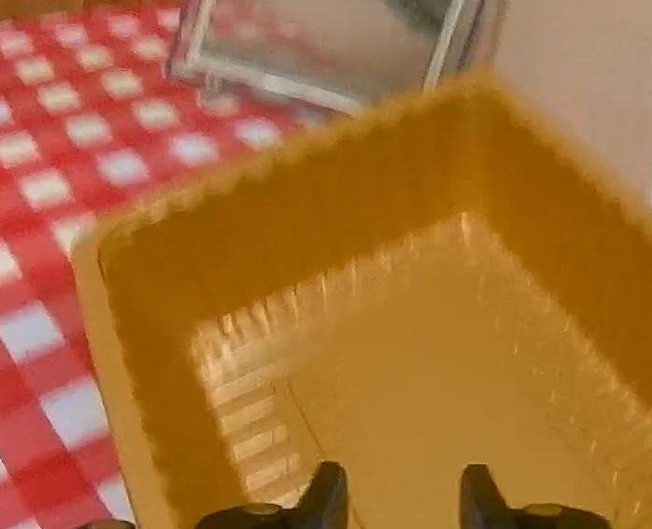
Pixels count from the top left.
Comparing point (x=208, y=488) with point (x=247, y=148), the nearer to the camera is point (x=208, y=488).
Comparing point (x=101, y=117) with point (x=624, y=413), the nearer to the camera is point (x=624, y=413).
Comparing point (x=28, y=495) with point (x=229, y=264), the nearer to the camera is point (x=28, y=495).
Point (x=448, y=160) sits 32.3 cm from the camera.
